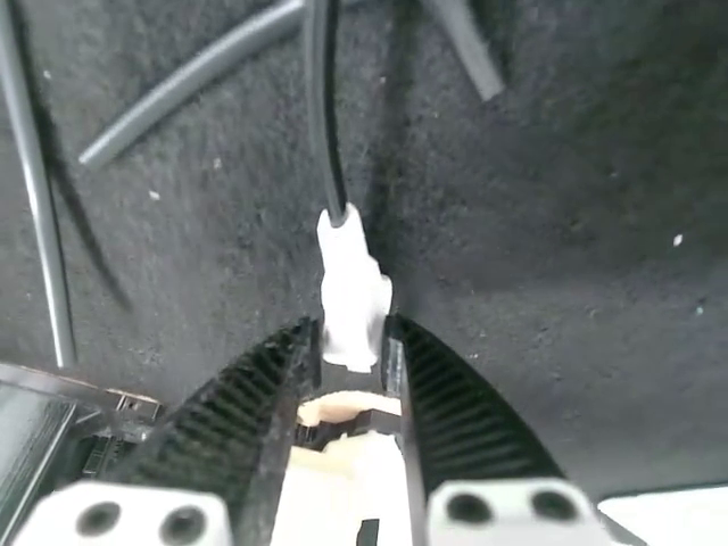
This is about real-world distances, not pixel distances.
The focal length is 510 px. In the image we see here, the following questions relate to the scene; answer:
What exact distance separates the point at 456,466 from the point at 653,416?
0.103 metres

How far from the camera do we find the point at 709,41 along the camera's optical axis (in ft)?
0.246

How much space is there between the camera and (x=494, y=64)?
0.082 meters

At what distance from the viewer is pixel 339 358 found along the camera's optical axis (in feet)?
0.432

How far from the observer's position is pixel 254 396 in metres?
0.102

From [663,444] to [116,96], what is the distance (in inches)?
7.26

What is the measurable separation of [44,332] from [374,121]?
0.467ft

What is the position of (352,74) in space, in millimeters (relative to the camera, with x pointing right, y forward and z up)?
(-4, 86, 33)

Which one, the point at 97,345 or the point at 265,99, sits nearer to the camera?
the point at 265,99

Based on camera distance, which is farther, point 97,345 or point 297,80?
point 97,345

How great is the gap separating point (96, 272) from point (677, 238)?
14.1cm

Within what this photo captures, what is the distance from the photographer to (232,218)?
0.116m

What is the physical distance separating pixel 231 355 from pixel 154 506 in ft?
0.298

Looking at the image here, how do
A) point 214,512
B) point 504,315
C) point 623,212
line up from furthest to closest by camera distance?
point 504,315, point 623,212, point 214,512

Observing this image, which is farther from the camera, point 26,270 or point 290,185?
point 26,270

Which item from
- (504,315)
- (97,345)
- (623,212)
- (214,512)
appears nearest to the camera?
(214,512)

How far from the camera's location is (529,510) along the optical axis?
0.076m

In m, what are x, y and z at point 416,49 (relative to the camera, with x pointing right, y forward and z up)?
(0.007, 0.081, 0.035)

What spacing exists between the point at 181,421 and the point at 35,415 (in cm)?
15.8

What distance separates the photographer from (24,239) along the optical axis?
0.134 metres

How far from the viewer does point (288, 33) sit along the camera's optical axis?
83mm

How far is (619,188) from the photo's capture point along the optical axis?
9.6 cm

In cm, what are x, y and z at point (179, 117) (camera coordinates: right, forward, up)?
(-3.7, 9.7, 2.9)
